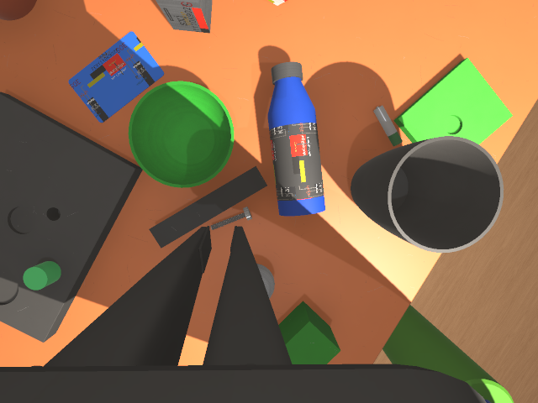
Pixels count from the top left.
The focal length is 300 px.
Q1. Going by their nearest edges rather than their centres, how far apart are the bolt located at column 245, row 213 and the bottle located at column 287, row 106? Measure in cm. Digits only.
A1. 3

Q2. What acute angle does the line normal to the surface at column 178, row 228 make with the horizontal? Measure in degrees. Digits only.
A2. 90

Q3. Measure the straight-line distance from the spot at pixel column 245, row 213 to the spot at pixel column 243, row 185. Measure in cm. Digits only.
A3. 3

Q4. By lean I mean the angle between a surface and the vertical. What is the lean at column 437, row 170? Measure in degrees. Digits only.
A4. 5

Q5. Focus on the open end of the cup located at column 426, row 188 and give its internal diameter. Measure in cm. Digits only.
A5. 8

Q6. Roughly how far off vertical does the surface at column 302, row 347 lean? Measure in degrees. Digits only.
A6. 90

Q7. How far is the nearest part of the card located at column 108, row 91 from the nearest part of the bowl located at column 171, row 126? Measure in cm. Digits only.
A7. 3

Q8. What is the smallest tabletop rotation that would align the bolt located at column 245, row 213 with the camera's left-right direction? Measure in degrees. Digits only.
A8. 22

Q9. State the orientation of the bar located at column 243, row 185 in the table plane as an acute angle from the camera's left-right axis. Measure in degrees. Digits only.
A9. 30

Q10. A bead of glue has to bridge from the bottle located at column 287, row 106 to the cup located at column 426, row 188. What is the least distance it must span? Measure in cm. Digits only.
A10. 3

